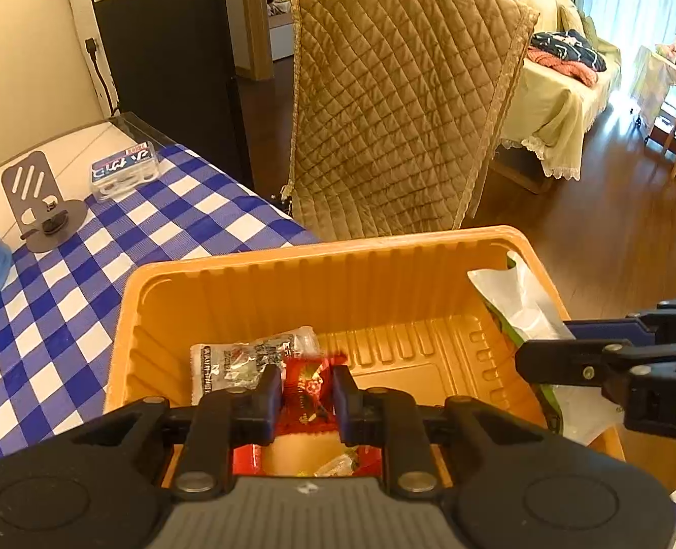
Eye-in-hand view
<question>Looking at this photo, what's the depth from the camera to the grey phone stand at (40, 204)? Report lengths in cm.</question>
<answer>29.7 centimetres</answer>
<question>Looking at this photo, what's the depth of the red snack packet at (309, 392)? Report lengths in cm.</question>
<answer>13.8 centimetres</answer>
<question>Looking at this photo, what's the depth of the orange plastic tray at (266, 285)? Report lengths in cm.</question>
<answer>23.8 centimetres</answer>
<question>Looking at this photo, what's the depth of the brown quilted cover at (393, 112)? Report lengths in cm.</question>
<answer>62.7 centimetres</answer>
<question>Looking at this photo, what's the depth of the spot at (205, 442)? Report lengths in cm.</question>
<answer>7.2 centimetres</answer>
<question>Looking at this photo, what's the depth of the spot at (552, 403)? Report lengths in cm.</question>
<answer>14.6 centimetres</answer>
